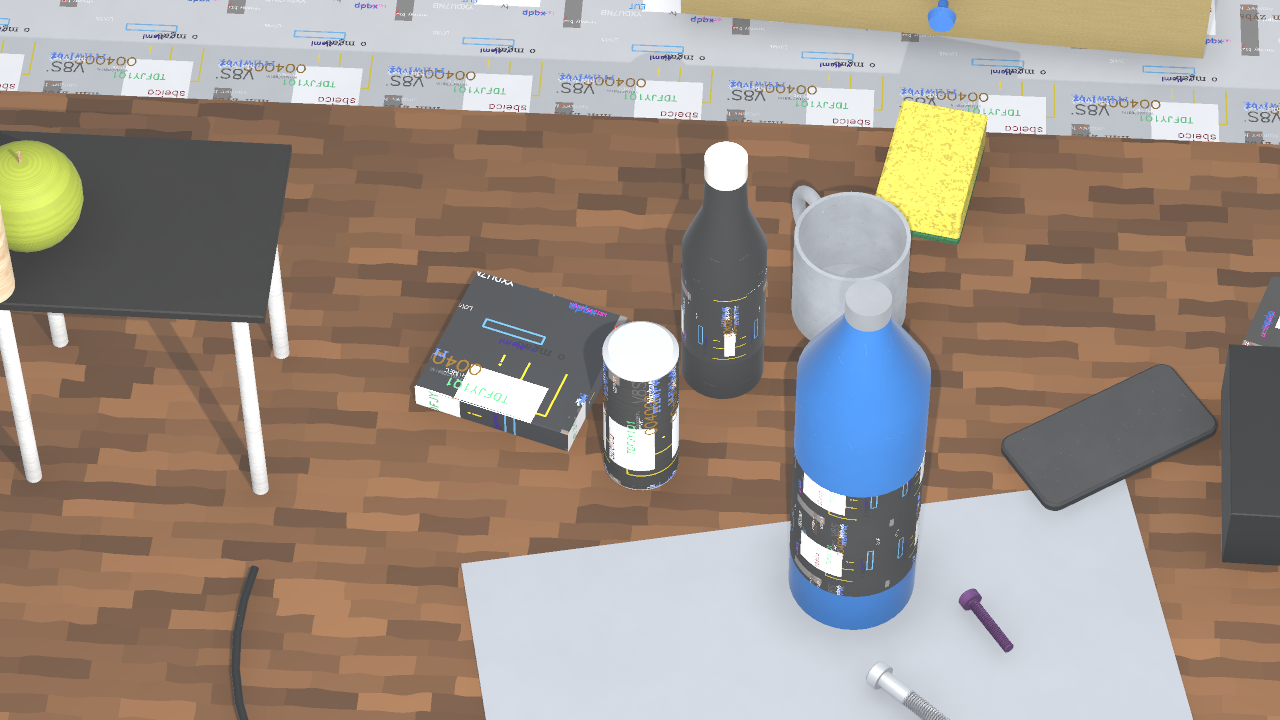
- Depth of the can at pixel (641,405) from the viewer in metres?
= 2.90
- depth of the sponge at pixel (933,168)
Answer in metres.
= 3.12
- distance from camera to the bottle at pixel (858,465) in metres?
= 2.76
